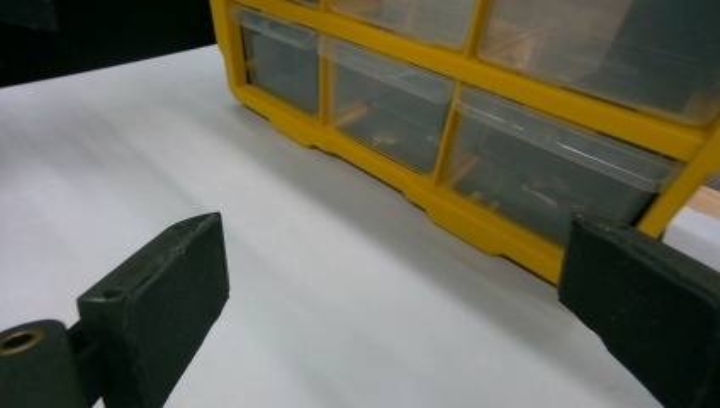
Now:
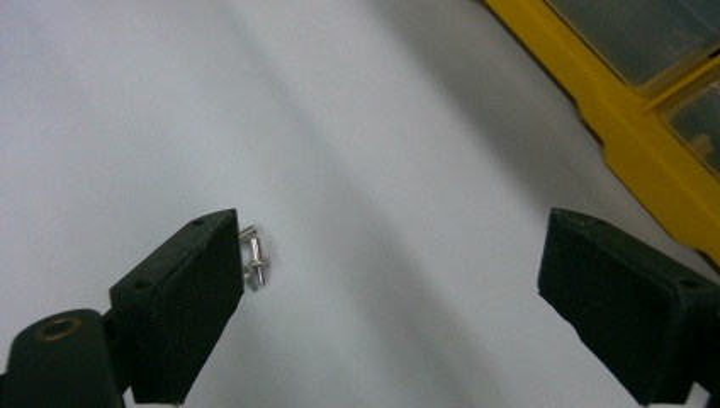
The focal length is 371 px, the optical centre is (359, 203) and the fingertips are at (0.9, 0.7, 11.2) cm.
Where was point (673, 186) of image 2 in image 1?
[469, 221]
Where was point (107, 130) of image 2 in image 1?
[88, 262]
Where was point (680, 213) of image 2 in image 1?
[481, 236]
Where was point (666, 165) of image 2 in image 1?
[460, 210]
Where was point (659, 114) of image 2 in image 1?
[444, 185]
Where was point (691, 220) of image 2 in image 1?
[487, 237]
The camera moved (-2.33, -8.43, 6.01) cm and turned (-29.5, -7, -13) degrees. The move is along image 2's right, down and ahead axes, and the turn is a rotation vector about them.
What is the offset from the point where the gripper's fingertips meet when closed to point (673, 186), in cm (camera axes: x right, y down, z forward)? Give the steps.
Match in image 1: (469, 221)
Lens distortion: small
Corrected for the turn = (469, 221) rotated by (29.5, 7, 13) degrees = (551, 50)
Disparity in y = 50 − 186 = -136 px
Pixels from centre = 50 − 203 = -153 px
Depth = (focal length × move down − pixels from centre × move ahead) / disparity = (371 × (-8.43) − (-153) × 6.01) / (-136) = (-3127.53 − (-919.53)) / (-136) = -2208 / (-136) = 16.2 cm
Right of the camera ≈ 13.9 cm
Down from the camera ≈ -0.8 cm
Offset = (right, down, depth) − fingertips = (13.9, -0.8, 16.2) − (0.9, 0.7, 11.2) = (13.0, -1.5, 5.0) cm
Would closing now pinch that exact spot? no
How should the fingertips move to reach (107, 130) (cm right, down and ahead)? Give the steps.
Match in image 1: (88, 262)
Lens distortion: small
Corrected for the turn = (88, 262) rotated by (29.5, 7, 13) degrees = (147, 8)
Disparity in y = 8 − 130 = -122 px
Pixels from centre = 8 − 203 = -195 px
Depth = (focal length × move down − pixels from centre × move ahead) / disparity = (371 × (-8.43) − (-195) × 6.01) / (-122) = (-3127.53 − (-1171.95)) / (-122) = -1955.58 / (-122) = 16.0 cm
Right of the camera ≈ -11.0 cm
Down from the camera ≈ -3.2 cm
Offset = (right, down, depth) − fingertips = (-11.0, -3.2, 16.0) − (0.9, 0.7, 11.2) = (-11.9, -3.9, 4.8) cm
Would closing now pinch that exact spot? no
